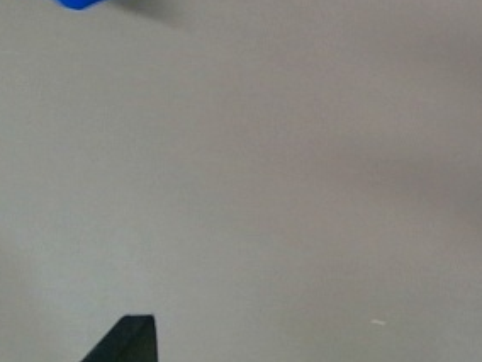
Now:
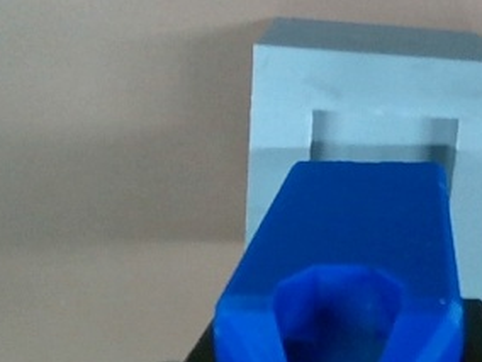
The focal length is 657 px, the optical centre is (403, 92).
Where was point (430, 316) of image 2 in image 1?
moved
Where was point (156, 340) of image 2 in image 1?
out of view
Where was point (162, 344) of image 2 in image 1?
out of view
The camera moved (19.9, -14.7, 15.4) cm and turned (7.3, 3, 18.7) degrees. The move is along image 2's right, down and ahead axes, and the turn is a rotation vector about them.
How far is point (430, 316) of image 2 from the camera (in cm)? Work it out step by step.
Same point in image 1: it moved, so can't triangulate
Depth ≈ 11.4 cm
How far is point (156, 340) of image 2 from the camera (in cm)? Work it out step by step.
Same point in image 1: out of view, so can't triangulate
Depth ≈ 31.0 cm
